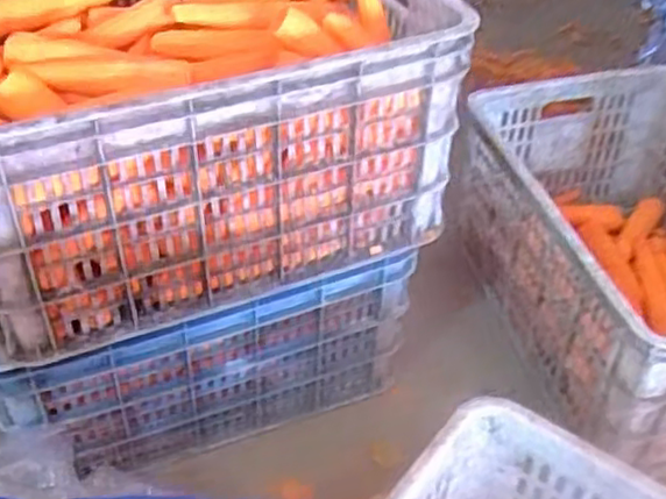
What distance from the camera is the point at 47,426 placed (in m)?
0.884

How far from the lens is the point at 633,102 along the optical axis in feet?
4.191

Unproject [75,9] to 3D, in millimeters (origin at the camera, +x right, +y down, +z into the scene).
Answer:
(-297, -276, 889)

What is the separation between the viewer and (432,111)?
0.812m

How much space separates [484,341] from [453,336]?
0.046 metres

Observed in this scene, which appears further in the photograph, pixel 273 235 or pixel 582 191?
pixel 582 191

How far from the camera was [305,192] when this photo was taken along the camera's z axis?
0.816 meters

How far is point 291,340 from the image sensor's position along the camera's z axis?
38.27 inches

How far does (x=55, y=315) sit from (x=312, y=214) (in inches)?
10.98

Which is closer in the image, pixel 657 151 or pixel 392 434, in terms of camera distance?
pixel 392 434

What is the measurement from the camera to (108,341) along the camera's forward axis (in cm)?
80.5

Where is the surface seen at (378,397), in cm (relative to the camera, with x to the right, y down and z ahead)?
(6.3, 20.5, 112.2)

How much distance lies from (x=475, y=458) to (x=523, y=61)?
4.004 feet

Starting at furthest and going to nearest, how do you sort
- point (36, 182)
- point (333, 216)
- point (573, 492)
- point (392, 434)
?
point (392, 434) → point (333, 216) → point (573, 492) → point (36, 182)

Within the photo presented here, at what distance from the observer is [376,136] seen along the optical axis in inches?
31.84

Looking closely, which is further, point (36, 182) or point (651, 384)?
point (651, 384)

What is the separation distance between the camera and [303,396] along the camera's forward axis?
1.048m

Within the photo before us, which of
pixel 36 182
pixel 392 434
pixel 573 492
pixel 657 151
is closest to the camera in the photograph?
pixel 36 182

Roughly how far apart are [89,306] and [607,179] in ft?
3.058

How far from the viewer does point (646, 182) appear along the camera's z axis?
1360mm

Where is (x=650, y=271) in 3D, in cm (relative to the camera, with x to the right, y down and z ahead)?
(47.7, 3.2, 122.4)

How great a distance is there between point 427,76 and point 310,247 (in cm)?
22.2

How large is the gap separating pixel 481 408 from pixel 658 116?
759 mm
